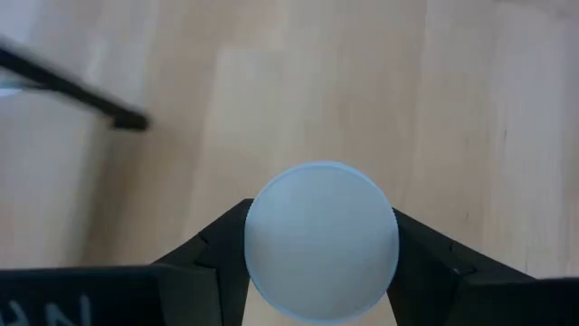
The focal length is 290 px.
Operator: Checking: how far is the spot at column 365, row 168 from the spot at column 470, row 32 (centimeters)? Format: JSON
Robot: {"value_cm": 12.3}
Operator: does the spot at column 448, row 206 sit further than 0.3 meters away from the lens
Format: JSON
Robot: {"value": false}
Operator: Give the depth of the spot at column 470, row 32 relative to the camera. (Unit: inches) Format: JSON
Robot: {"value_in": 8.0}
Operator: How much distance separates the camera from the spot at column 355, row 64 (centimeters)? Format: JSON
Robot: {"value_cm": 20.2}
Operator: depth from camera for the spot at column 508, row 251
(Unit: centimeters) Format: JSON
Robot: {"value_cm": 18.1}
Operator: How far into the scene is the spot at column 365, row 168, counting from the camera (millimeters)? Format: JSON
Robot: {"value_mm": 191}
